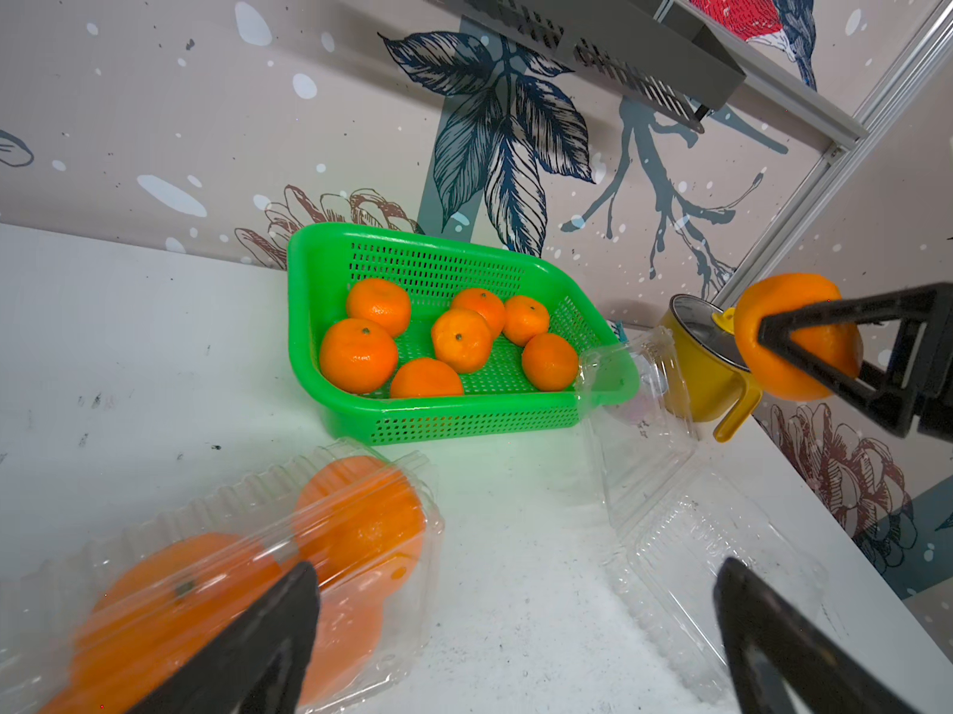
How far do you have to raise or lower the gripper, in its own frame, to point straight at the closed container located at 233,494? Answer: down by 14.9 centimetres
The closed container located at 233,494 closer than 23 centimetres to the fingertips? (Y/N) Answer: N
